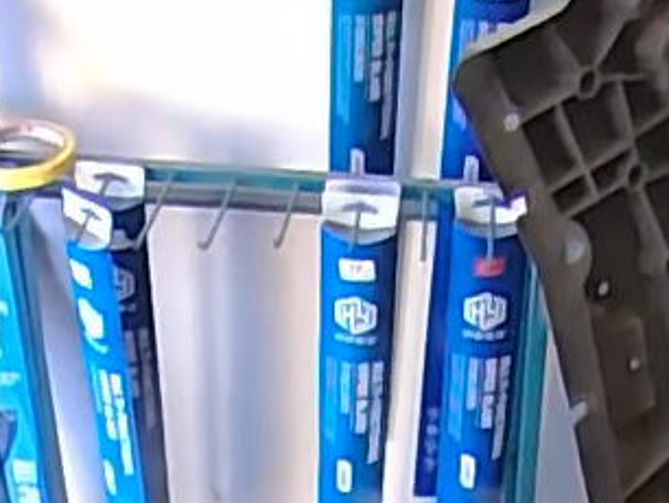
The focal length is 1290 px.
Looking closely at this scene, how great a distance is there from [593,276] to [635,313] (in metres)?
0.057

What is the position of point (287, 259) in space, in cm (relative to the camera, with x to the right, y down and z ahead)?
(-4.7, 0.8, 128.7)

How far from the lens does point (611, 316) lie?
1.079 meters

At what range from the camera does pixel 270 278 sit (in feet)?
4.260

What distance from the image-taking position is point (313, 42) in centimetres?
115.9

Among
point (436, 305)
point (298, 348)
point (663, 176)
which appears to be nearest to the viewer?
point (663, 176)

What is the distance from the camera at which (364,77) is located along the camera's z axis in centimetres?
117.2

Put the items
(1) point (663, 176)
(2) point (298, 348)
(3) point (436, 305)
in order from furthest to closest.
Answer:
(2) point (298, 348) → (3) point (436, 305) → (1) point (663, 176)

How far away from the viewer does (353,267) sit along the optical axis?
1.092 metres

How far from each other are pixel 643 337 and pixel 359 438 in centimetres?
28.1

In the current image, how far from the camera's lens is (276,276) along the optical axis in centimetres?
129.1

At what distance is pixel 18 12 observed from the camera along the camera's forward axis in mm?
1170

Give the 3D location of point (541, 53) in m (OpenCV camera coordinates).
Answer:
(0.149, -0.142, 0.944)

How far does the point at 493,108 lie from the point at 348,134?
0.917ft

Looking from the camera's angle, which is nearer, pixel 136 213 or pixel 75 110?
pixel 136 213

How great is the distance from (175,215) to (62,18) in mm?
216

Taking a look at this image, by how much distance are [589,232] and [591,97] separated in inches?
4.26

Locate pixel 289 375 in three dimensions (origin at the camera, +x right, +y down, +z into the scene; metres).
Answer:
(-0.049, 0.134, 1.397)

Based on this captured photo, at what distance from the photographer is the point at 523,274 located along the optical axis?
3.638ft

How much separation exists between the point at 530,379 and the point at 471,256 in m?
0.152

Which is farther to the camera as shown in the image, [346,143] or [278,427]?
[278,427]

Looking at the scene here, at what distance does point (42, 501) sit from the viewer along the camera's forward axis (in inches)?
51.15

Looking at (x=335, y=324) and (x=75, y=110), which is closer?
(x=335, y=324)
